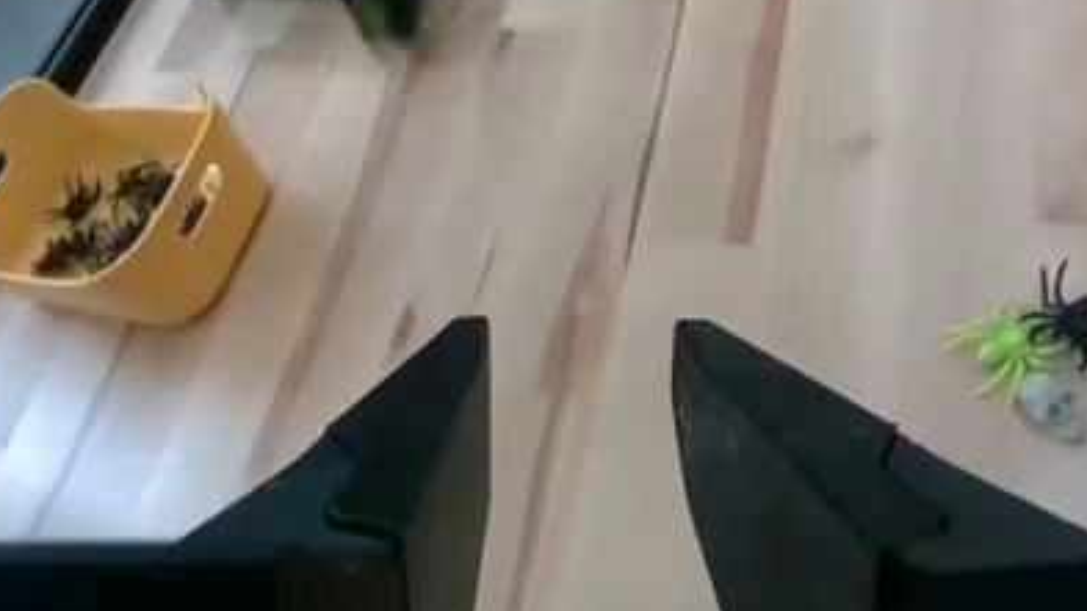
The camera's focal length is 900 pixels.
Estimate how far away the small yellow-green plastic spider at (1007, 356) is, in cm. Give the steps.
Real span ≈ 2.0 cm
Edge pixels: (979, 322), (1025, 377)
Span in the image = √((1025 − 979)² + (377 − 322)²) = 72 px
Distance from the camera = focal length × real span / span in the image = 900 × 2.0 / 72 = 25.0 cm
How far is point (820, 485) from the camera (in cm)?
6.7
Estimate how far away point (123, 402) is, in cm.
38.0
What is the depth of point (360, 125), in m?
0.422
